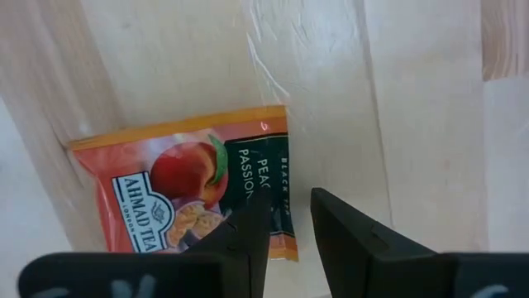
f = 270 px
The distance from the fingertips to the orange tea sachet at (186, 194) is 0.04 m.
